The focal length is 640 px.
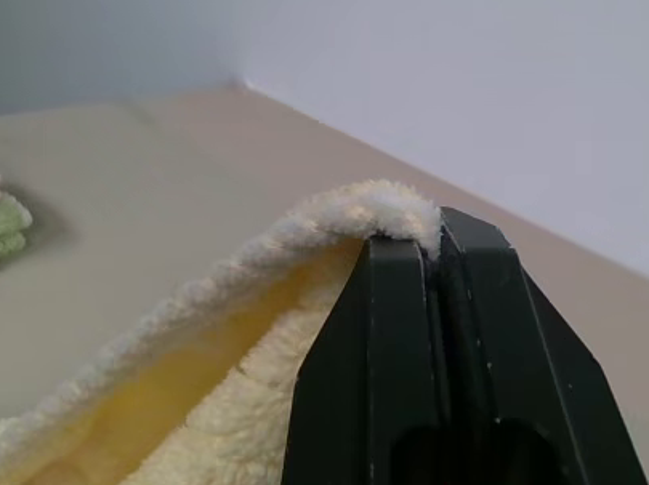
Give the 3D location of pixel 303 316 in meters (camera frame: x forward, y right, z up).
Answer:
(0.090, -0.003, -0.010)

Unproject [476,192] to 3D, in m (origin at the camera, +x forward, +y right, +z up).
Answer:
(0.712, 0.174, 0.057)

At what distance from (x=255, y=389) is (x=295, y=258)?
0.019 m

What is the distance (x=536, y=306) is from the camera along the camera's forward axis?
0.233 ft

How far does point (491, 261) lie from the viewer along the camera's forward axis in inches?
3.00

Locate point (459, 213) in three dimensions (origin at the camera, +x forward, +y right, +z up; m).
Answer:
(0.087, 0.019, 0.004)

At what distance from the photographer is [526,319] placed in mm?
69

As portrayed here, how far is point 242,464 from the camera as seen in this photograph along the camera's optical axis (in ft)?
0.301

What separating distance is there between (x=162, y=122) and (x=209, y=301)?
834 millimetres

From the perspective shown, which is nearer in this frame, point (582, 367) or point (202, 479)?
point (582, 367)

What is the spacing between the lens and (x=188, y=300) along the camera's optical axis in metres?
0.091

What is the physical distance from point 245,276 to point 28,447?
53 mm

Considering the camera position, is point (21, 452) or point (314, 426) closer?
point (314, 426)

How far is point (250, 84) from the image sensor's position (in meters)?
0.900

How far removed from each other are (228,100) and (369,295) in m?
0.932

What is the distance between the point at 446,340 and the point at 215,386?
38 millimetres

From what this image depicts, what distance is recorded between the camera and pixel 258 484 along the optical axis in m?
0.093

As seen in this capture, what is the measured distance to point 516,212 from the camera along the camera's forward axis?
0.684m

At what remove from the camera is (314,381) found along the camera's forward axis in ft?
0.219
